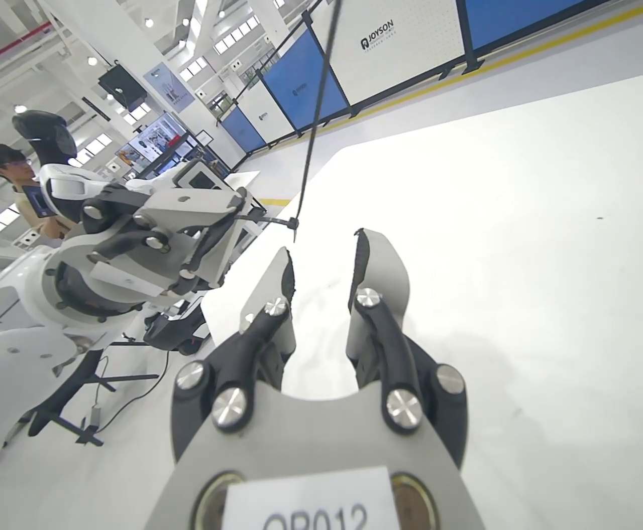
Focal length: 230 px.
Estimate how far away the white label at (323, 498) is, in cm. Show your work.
Actual span ≈ 3.2 cm
Opposite edges: (226, 498), (393, 498)
Apparent span = 393 - 226 = 167 px
Depth = focal length * actual span / apparent span = 230 * 3.2 / 167 = 4.4 cm
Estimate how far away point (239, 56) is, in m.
4.737
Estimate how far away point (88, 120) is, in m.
4.071
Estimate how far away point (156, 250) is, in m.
0.146
